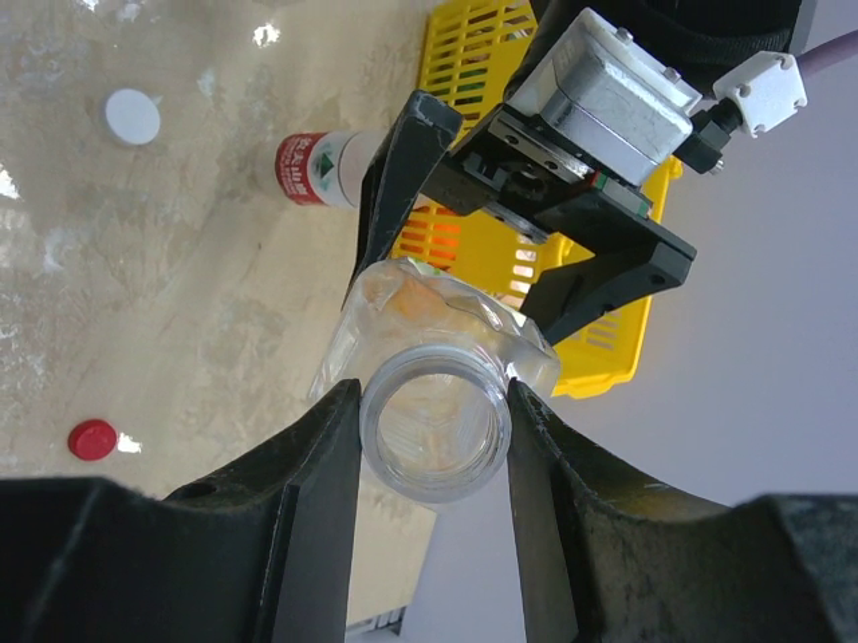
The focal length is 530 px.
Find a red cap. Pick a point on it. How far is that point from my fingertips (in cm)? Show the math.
Where the fingertips would meet: pixel (434, 393), depth ≈ 14.9 cm
Red cap: pixel (91, 438), depth ≈ 41.2 cm
Ahead = object depth − fingertip depth = 41.2 − 14.9 = 26.3 cm
Right of the fingertips ≈ -27.3 cm
Down from the fingertips ≈ 6.8 cm
Straight-line distance = √(ahead² + right² + down²) = √(26.3² + (-27.3)² + 6.8²) = 38.5 cm
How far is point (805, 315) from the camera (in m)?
0.657
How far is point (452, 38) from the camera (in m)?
0.589
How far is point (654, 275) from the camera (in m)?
0.232
